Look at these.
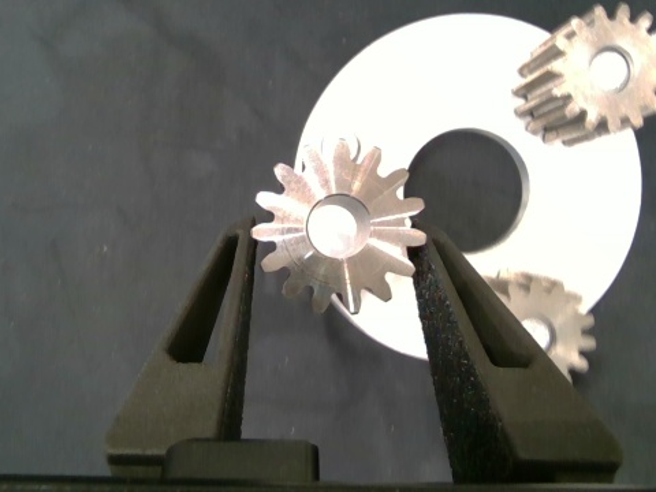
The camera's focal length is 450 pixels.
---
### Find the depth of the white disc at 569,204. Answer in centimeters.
18 centimetres.

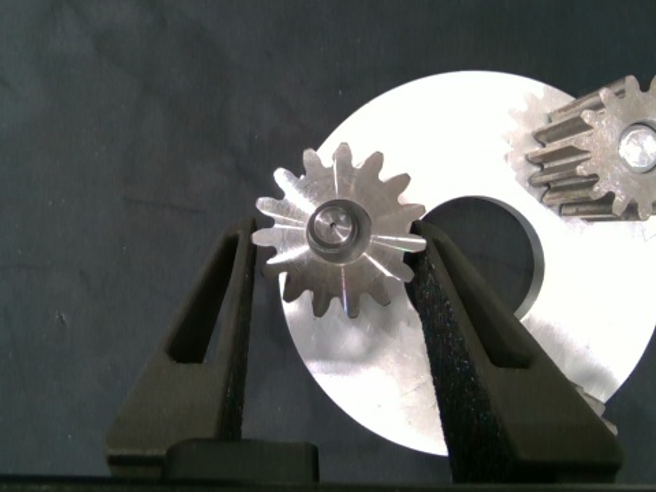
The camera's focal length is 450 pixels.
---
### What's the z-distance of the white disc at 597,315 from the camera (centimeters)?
17 centimetres.

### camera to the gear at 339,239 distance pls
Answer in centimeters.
11 centimetres.

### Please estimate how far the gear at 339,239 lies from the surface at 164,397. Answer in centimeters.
6 centimetres.

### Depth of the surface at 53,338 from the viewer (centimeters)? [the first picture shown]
18 centimetres.

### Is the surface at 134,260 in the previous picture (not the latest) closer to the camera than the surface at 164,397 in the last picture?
No.

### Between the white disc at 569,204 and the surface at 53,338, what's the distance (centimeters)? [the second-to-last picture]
22 centimetres.

